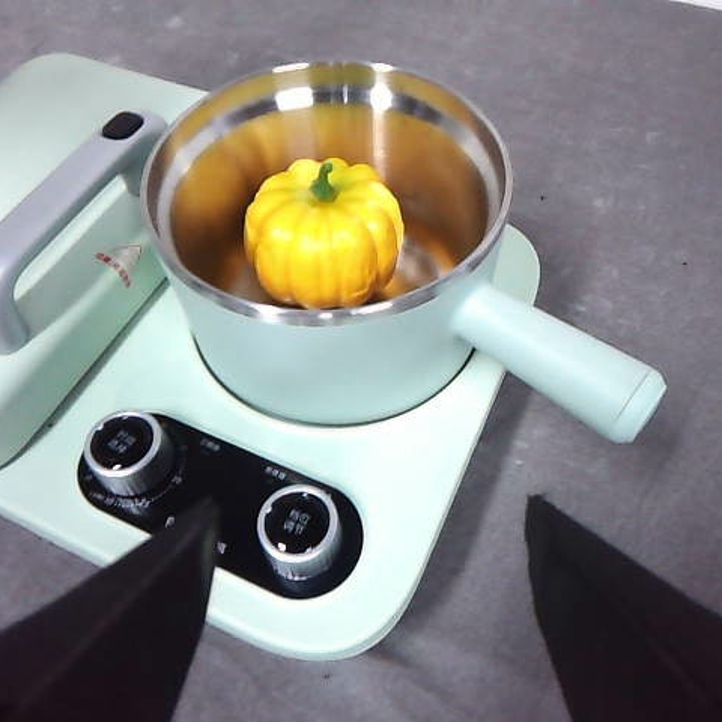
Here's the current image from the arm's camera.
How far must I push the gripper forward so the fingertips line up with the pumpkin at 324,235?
215 millimeters
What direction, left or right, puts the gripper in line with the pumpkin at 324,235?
left
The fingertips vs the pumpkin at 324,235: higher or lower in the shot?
lower
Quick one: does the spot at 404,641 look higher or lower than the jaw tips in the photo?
lower
